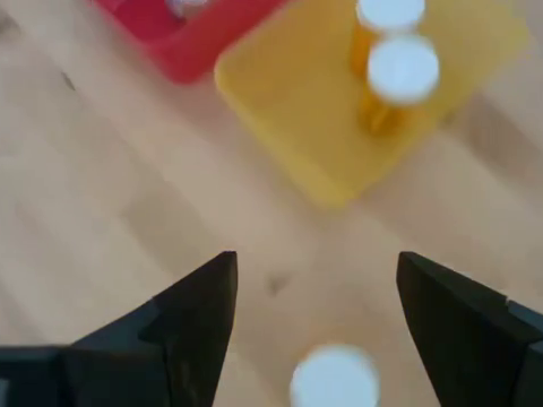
does the gripper need to shift right to line up with the white-capped bottle at pixel x=333, y=379
A. Yes B. No
A
Vertically, in the gripper's view, how far is the white-capped bottle at pixel x=333, y=379 from the jaws' center line?
A. up: 10 cm B. down: 10 cm
B
How far is the white-capped bottle at pixel x=333, y=379 from me, looking through this camera?
A. 19 cm B. 36 cm C. 10 cm D. 6 cm
A
